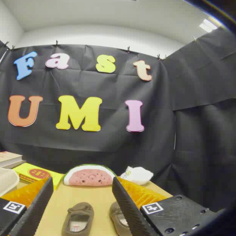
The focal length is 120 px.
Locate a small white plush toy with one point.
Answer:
(137, 174)

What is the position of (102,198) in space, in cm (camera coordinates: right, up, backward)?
(-4.4, -41.5, -43.9)

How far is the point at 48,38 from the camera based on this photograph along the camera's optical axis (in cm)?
99.2

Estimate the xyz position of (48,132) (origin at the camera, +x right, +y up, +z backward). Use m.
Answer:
(-0.524, -0.123, -0.831)

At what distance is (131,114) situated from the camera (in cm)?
103.9

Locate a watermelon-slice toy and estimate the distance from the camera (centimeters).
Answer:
[89, 175], 57.2 centimeters

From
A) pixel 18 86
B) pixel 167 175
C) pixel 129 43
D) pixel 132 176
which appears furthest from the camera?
pixel 129 43

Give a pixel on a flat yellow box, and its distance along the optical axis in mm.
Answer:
(37,173), 489 mm

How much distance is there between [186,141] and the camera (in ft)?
3.097

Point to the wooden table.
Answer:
[54,235]

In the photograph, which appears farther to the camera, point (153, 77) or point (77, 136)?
point (153, 77)

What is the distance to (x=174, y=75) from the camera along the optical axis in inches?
43.41

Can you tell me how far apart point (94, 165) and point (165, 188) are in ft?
2.889

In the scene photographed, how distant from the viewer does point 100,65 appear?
1038mm

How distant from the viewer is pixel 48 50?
933mm

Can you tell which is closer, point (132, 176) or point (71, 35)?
point (132, 176)

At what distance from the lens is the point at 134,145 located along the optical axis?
1012 mm

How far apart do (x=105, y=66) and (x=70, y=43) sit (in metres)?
0.533

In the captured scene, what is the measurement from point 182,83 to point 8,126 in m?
1.632

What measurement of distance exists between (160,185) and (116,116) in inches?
35.31

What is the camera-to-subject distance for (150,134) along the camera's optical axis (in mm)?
1061
